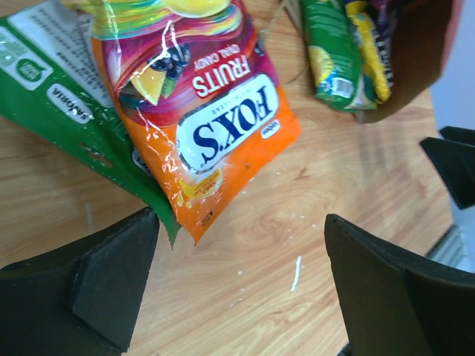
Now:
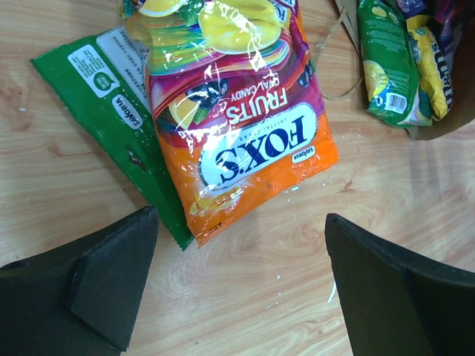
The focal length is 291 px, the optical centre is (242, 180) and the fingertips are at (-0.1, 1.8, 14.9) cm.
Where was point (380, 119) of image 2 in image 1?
[328, 104]
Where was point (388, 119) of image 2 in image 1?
[336, 104]
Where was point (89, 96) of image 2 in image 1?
[16, 90]
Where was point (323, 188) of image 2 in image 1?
[278, 177]
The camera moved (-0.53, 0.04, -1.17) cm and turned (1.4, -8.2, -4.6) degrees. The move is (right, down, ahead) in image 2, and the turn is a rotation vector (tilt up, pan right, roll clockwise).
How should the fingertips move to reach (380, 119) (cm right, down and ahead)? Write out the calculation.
Same point in image 1: (328, 104)
Lens distortion: small
Corrected for the turn = (328, 104) rotated by (-1.4, 8.2, 4.6) degrees = (381, 117)
Shift in y = 117 - 119 = -2 px, too small to triangulate
Estimated depth ≈ 33.2 cm
Right of the camera ≈ 15.9 cm
Down from the camera ≈ -7.1 cm
From the fingertips = (right, down, depth) - fingertips = (15.9, -7.1, 33.2) - (-0.1, 1.8, 14.9) = (16.0, -8.9, 18.3) cm
Between the fingers? no
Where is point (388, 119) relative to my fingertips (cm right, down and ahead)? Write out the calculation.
Same point in image 1: (336, 104)
Lens distortion: small
Corrected for the turn = (336, 104) rotated by (-1.4, 8.2, 4.6) degrees = (390, 117)
Shift in x = 390 - 388 = 2 px, too small to triangulate
Estimated depth ≈ 33.0 cm
Right of the camera ≈ 16.8 cm
Down from the camera ≈ -7.0 cm
From the fingertips = (right, down, depth) - fingertips = (16.8, -7.0, 33.0) - (-0.1, 1.8, 14.9) = (16.9, -8.8, 18.1) cm
Between the fingers? no
